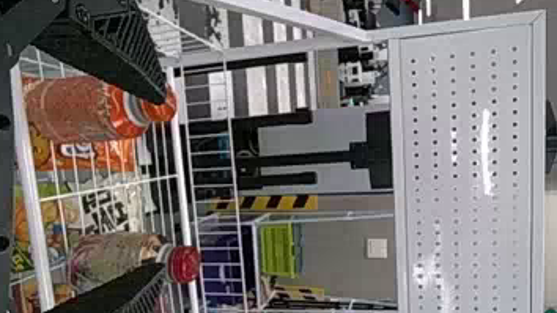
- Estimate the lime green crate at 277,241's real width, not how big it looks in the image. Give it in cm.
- 19.9 centimetres
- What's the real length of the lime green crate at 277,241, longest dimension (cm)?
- 28.7 centimetres
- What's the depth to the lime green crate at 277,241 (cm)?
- 197.3 centimetres
